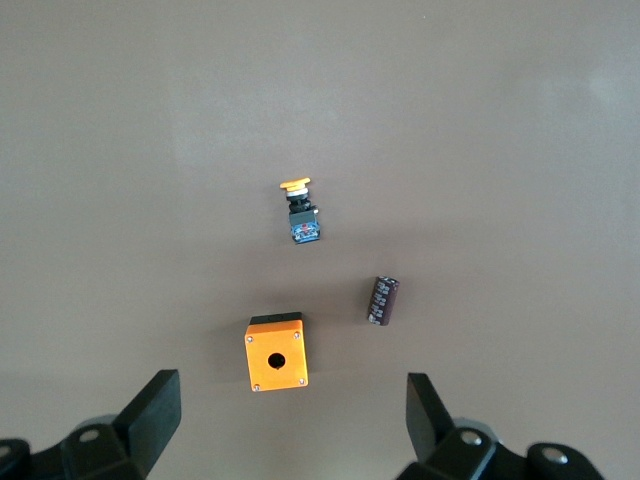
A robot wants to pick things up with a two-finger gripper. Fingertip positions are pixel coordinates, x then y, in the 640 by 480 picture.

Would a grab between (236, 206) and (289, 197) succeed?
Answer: No

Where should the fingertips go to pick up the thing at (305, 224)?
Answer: [[281, 214], [324, 205]]

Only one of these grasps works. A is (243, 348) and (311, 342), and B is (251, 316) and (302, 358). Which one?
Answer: A

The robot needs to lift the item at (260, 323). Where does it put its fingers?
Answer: [[244, 353], [312, 346]]

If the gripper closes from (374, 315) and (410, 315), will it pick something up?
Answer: No

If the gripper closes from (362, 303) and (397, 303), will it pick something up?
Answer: Yes

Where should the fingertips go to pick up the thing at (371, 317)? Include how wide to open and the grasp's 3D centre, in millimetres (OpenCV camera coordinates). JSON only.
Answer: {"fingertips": [[364, 294], [397, 301]], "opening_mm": 48, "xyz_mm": [81, 79, 534]}

